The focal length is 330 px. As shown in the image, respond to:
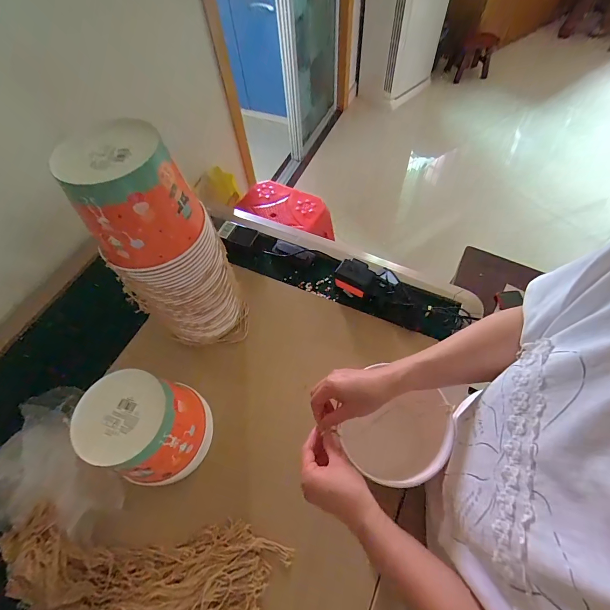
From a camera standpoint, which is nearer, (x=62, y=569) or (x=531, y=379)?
(x=531, y=379)

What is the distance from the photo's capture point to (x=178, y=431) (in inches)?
19.29

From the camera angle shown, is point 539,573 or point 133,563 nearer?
point 539,573

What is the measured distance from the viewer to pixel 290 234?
82.5 centimetres

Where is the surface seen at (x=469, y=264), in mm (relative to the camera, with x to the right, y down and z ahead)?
(574, -142, 1155)

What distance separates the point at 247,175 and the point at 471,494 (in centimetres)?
149.7

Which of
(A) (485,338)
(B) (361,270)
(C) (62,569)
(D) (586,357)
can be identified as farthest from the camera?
(B) (361,270)

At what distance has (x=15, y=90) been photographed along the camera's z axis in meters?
1.162

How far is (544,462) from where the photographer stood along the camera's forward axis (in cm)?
27.2

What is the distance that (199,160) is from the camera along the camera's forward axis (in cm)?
139.6

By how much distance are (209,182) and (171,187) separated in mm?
889

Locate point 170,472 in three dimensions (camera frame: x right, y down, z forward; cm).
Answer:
(-21.1, 26.3, 51.8)

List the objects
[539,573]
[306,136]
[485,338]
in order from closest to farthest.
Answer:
[539,573] → [485,338] → [306,136]

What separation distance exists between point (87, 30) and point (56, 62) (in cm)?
17.3

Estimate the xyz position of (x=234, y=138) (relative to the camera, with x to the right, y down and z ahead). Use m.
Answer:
(-0.301, -0.708, 1.401)

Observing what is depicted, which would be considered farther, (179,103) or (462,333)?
(179,103)

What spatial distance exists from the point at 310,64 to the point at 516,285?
2147 millimetres

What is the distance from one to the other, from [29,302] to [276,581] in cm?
80.9

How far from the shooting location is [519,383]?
326 millimetres

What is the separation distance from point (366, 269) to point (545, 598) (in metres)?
0.549

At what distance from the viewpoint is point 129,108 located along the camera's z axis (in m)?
1.271

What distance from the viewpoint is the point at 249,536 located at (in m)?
0.507

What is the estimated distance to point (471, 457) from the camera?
373mm
